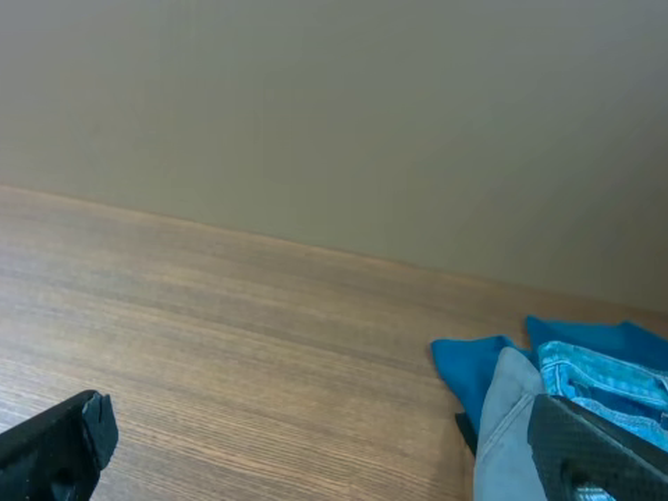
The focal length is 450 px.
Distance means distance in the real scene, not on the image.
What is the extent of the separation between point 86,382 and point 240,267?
0.778ft

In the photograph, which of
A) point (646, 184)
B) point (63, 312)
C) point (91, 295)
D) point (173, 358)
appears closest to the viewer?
point (173, 358)

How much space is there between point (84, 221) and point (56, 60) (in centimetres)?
22.0

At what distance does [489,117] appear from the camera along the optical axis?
526 millimetres

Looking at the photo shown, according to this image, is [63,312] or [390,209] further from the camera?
[390,209]

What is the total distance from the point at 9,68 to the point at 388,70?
0.53 meters

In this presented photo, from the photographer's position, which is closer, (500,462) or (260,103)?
(500,462)

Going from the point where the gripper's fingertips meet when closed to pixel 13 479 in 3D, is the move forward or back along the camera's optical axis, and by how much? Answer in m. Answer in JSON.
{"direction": "back", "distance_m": 0.030}

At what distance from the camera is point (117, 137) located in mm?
627

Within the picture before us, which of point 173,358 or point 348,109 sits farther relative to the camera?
point 348,109

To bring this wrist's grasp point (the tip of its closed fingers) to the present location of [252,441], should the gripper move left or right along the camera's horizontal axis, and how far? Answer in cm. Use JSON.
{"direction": "left", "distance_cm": 5.6}

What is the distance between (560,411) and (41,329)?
0.44 meters

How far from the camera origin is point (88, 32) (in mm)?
570

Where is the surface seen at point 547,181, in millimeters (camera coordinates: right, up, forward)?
(257, 83, 547)

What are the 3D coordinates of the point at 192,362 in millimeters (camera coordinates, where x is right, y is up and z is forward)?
(-122, -97, 388)

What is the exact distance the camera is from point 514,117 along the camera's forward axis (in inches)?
20.54

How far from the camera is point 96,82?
23.50 inches

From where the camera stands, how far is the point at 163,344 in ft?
1.32

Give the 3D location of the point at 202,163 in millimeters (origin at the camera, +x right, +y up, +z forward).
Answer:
(-182, 120, 621)

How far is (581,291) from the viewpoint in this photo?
0.60 meters

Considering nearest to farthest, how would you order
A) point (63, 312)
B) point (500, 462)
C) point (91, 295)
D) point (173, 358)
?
point (500, 462) → point (173, 358) → point (63, 312) → point (91, 295)

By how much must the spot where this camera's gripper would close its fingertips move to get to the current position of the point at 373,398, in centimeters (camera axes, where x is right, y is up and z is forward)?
(3.6, -9.0, 28.5)

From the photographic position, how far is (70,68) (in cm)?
59.5

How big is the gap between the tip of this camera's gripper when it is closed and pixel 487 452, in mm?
242

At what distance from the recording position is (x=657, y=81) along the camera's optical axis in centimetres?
48.0

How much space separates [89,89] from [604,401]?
27.07 inches

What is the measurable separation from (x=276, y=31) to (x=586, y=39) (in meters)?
0.34
